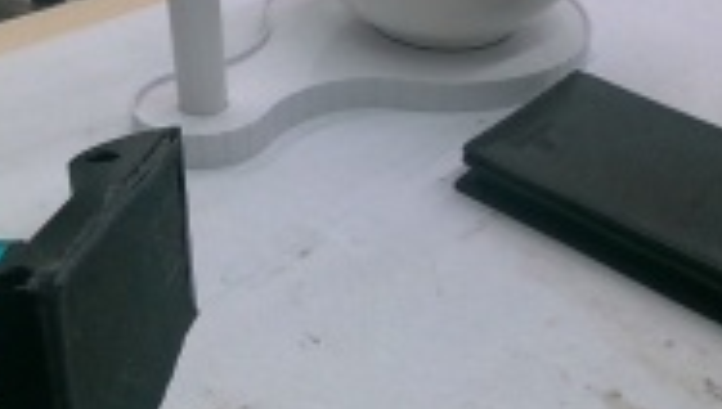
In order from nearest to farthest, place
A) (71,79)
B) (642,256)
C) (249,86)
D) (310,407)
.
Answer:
(310,407), (642,256), (249,86), (71,79)

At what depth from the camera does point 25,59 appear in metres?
0.405

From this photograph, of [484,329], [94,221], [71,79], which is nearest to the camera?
[94,221]

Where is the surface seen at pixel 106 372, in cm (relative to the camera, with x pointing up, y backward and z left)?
(-1.6, -8.3, 2.5)

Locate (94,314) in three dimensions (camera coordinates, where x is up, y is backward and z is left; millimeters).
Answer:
(-10, -80, 25)

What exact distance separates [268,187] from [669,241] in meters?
0.148

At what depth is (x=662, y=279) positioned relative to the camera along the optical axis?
286 millimetres

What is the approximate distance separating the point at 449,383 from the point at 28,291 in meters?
0.189

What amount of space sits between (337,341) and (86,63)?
0.218 metres

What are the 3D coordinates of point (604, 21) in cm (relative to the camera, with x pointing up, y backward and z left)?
(10.4, -46.7, -13.8)

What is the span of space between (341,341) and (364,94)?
0.475 feet

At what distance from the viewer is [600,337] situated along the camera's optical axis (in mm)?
264

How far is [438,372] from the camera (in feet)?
0.822

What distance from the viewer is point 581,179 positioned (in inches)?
11.93

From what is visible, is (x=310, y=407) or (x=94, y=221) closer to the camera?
(x=94, y=221)

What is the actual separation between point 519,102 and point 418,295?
5.48 inches

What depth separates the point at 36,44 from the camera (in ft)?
1.381

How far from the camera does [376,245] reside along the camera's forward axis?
29.7 centimetres

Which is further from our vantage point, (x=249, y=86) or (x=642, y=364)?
(x=249, y=86)

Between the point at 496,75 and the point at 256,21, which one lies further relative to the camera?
the point at 256,21

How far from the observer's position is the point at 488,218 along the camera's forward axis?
0.313m

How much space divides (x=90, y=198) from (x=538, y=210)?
0.811 ft

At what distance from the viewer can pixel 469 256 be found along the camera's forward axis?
0.963 feet
